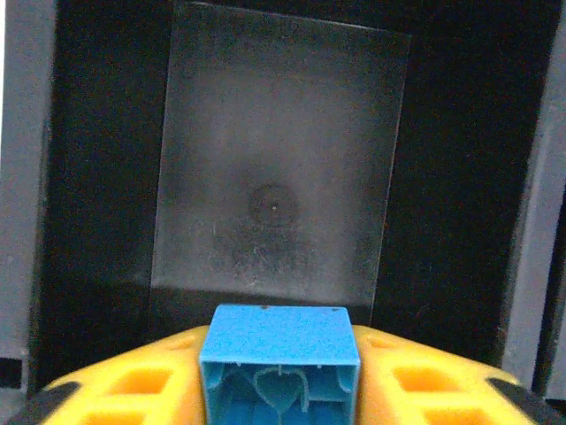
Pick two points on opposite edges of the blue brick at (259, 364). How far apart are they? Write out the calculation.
True span ≈ 3.2 cm
Edge pixels: (200, 364), (359, 364)
Apparent span = 359 − 200 = 159 px
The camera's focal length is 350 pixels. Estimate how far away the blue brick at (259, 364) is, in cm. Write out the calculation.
Depth = focal length × true span ÷ apparent span = 350 × 3.2 ÷ 159 = 7.0 cm
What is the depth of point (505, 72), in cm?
8.9
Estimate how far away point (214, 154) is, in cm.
14.4
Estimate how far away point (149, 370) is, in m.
0.07
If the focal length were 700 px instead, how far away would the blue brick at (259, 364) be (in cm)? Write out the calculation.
Depth = focal length × true span ÷ apparent span = 700 × 3.2 ÷ 159 = 14.1 cm
